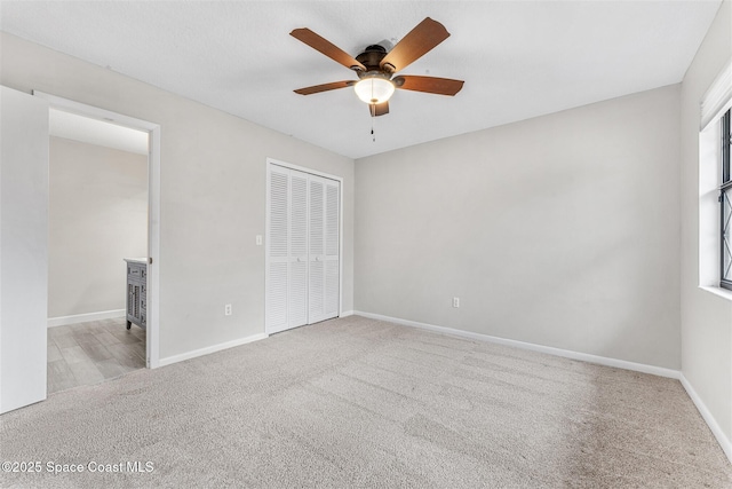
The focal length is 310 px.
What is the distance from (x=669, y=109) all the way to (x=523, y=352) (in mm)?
2592

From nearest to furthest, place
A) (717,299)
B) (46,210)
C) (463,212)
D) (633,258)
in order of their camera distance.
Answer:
(717,299) < (46,210) < (633,258) < (463,212)

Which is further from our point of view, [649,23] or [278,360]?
[278,360]

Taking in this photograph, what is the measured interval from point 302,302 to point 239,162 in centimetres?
198

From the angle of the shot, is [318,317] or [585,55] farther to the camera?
[318,317]

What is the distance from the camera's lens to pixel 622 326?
288 centimetres

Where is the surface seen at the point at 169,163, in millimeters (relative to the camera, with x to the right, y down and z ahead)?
(-1858, -769, 2912)

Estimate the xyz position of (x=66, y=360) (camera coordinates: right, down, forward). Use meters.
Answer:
(-2.87, 1.11, 2.95)

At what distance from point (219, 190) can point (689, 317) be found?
4359 mm

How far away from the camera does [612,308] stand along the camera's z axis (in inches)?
115

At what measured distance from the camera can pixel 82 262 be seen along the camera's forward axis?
14.6 feet

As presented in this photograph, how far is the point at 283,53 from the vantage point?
89.6 inches

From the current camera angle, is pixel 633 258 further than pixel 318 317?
No

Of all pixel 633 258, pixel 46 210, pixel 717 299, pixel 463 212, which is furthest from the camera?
pixel 463 212

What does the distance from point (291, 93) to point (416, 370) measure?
283 centimetres

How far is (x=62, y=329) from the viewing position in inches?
159

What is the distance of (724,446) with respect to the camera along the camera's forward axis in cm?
171

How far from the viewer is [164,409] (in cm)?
210

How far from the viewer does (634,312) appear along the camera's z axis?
2.83m

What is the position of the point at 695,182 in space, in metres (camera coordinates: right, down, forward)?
(2.41, -0.45, 2.25)

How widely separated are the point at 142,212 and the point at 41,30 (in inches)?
136

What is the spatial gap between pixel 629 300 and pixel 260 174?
13.2 feet

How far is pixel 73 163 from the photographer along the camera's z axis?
4.36m
